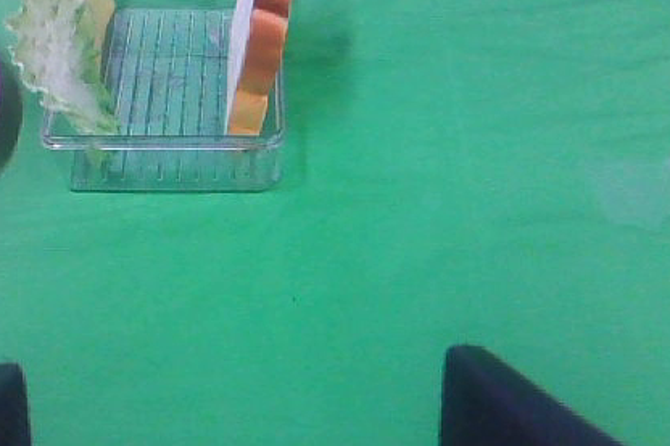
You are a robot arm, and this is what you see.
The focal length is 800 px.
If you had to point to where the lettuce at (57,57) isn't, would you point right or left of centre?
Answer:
right
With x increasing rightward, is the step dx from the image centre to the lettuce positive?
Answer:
no
